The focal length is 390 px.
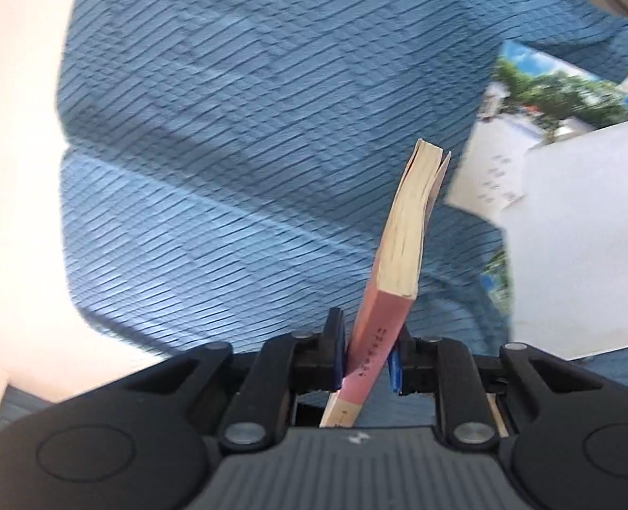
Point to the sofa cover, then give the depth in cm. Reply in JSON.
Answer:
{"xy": [249, 86], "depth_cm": 32.1}

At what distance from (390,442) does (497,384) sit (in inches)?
1.53

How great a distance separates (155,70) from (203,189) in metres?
0.128

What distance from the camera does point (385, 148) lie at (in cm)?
34.9

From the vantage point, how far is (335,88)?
318 millimetres

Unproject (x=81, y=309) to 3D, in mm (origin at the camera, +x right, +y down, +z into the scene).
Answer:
(-382, 93, 551)

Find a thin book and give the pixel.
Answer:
[403,239]

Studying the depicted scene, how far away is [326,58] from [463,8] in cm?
13.1

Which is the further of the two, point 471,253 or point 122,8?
point 471,253

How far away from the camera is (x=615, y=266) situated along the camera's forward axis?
0.207m

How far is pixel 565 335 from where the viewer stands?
24.0cm

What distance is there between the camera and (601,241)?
0.223 m

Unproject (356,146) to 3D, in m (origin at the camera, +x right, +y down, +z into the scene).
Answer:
(0.038, -0.100, 0.347)

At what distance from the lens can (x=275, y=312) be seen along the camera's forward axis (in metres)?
0.505

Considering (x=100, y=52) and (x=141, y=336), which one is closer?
(x=100, y=52)

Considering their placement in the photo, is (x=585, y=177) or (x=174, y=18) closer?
(x=585, y=177)

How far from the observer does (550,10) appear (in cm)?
25.1

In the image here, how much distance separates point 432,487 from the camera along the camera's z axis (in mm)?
45

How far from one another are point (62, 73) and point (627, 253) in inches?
20.85
